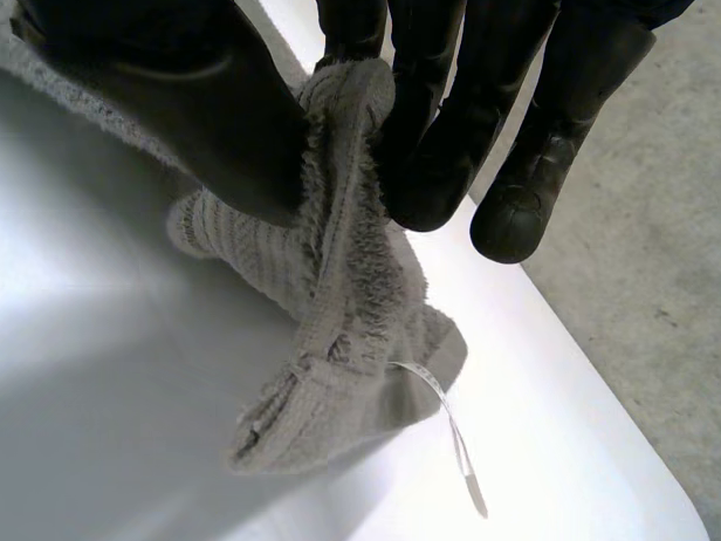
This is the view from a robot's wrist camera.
In this image, the depth of the point at column 660, row 515 is roughly 489 mm.
From the lens, the point at column 693, row 432 is about 565 mm away.
The distance between the lens and the point at column 688, row 381 is 560 mm.
Relative to the camera, the point at column 609, row 214 sits at a depth of 579 mm.
The photo places the point at column 708, row 262 at a depth of 532 mm.
